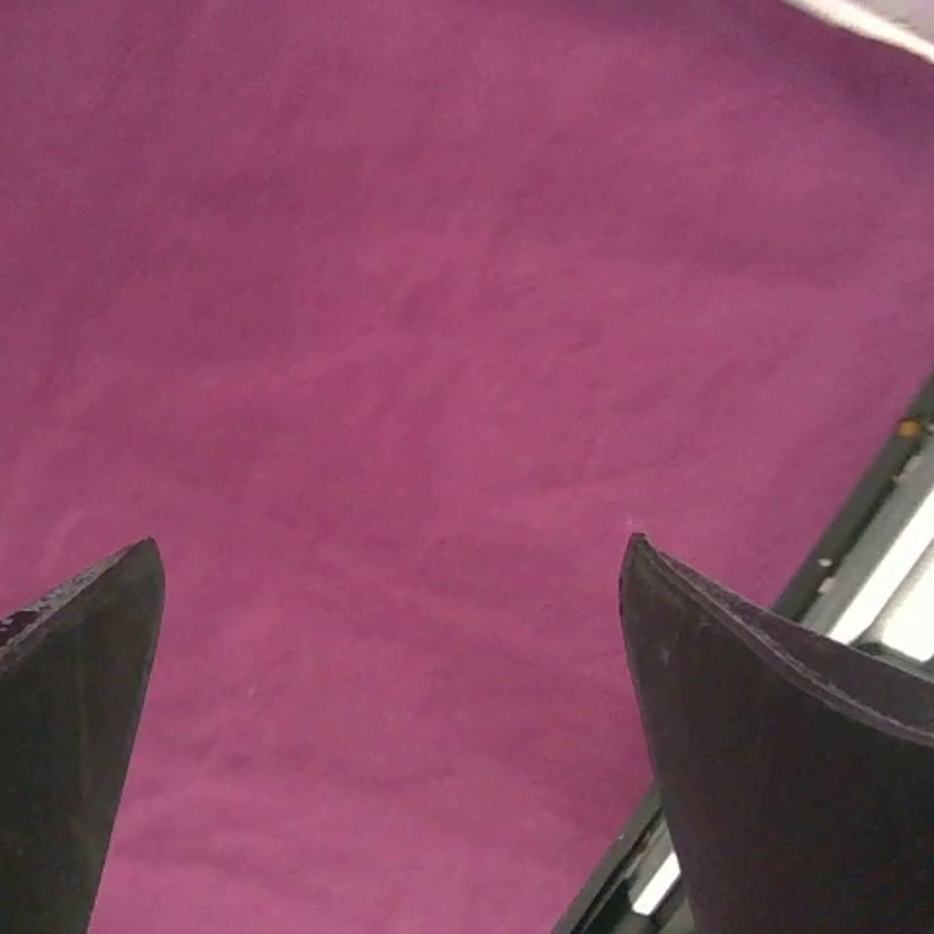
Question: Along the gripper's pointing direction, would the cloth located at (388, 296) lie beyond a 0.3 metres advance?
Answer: no

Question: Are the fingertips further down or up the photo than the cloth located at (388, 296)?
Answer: down

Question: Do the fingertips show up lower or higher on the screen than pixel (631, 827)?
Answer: higher

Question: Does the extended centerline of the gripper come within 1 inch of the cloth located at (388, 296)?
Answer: no

